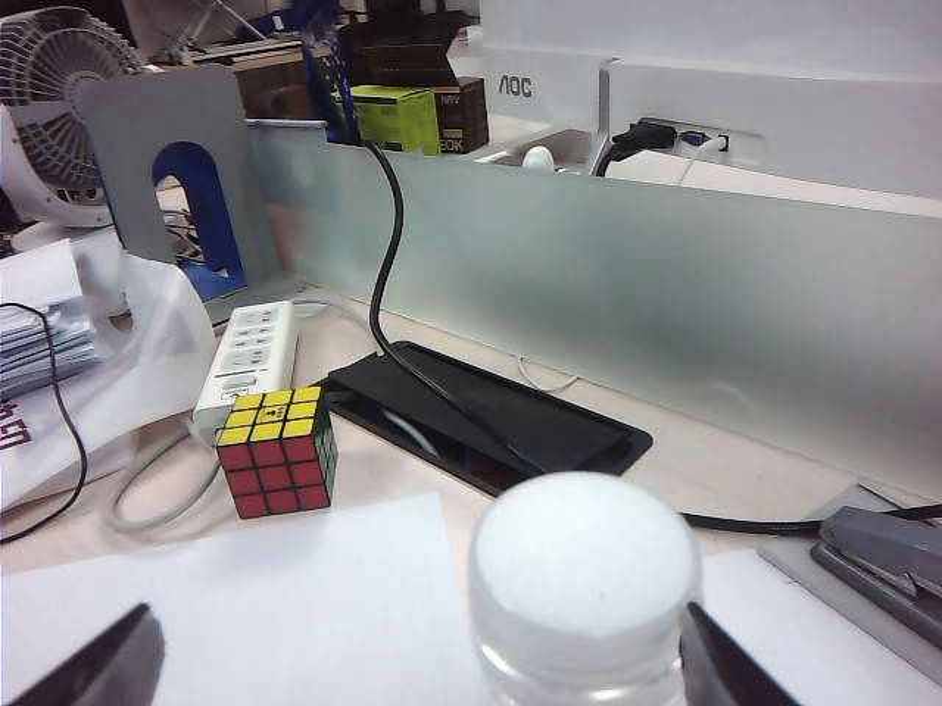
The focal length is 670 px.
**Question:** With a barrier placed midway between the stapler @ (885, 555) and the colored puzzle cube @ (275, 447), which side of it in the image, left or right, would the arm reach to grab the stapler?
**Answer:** Right.

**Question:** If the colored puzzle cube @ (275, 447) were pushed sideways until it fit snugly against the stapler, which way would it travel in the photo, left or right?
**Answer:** Right.

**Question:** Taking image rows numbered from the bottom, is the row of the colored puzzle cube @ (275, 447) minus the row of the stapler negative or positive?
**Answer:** Positive.

